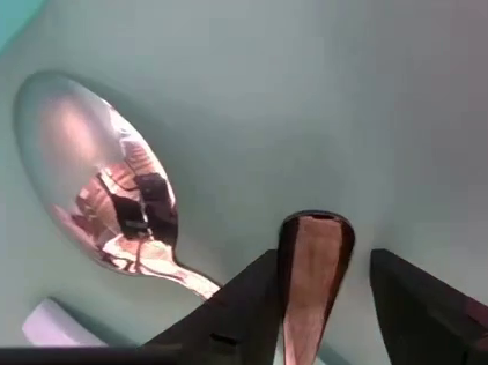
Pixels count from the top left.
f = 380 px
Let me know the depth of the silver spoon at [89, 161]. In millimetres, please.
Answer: 107 millimetres
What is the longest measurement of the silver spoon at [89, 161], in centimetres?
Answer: 6.8 centimetres
